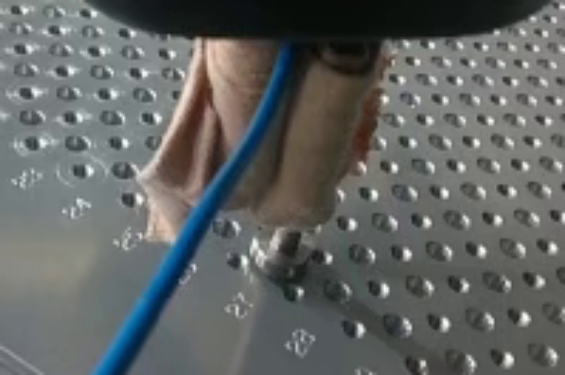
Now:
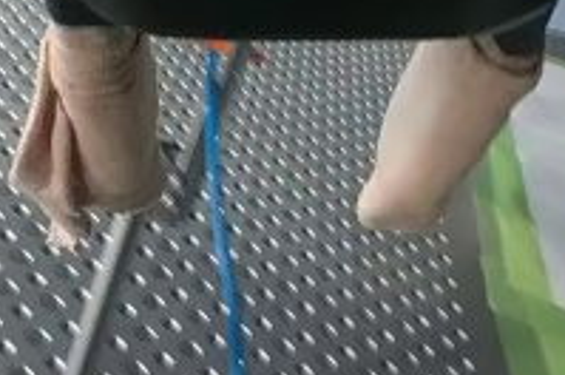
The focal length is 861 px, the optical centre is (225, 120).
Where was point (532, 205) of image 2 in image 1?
out of view
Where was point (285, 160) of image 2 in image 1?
out of view
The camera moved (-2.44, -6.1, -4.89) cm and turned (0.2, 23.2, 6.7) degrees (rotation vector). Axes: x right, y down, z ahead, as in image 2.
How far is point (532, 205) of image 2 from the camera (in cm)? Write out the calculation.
In image 1: out of view, so can't triangulate
Depth by eye ~ 57.4 cm
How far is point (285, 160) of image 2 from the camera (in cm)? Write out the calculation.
In image 1: out of view, so can't triangulate
Depth by eye ~ 51.3 cm
